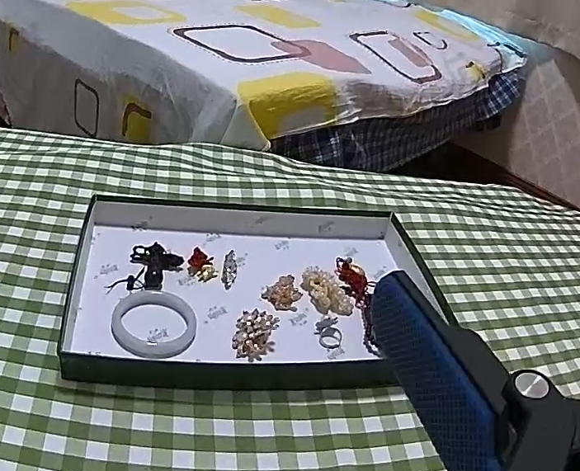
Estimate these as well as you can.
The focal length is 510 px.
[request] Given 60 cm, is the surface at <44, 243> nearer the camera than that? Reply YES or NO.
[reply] YES.
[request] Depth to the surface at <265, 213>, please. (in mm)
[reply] Approx. 536 mm.
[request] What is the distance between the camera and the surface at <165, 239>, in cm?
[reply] Approx. 50.7 cm.
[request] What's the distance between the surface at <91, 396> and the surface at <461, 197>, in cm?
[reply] Approx. 59.9 cm.
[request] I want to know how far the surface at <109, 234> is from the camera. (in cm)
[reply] Approx. 49.0 cm.
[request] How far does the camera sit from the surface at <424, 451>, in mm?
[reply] Approx. 365 mm.
